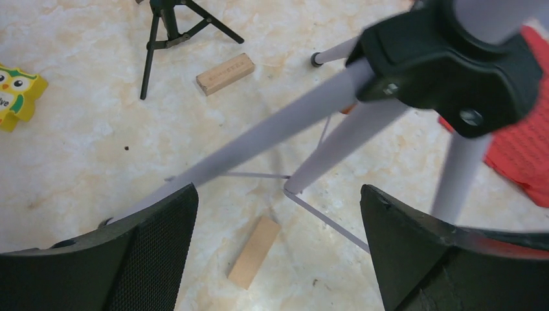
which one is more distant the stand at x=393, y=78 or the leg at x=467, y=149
leg

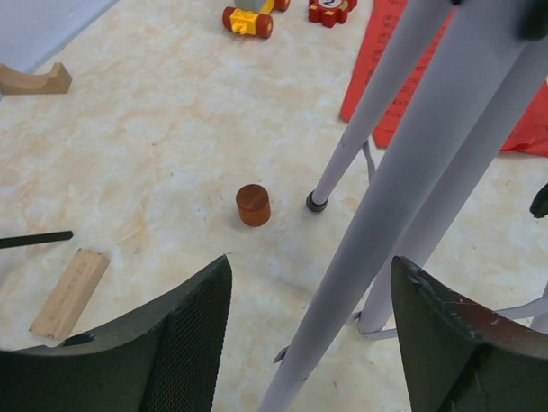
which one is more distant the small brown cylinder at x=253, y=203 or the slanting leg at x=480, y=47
small brown cylinder

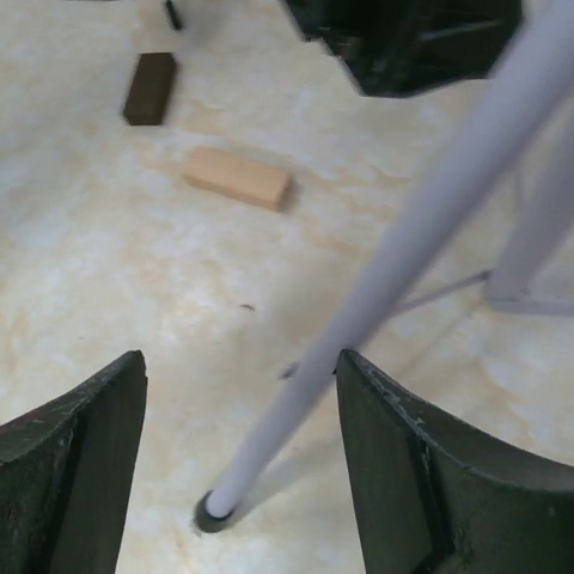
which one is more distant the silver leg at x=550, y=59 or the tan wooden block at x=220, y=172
tan wooden block

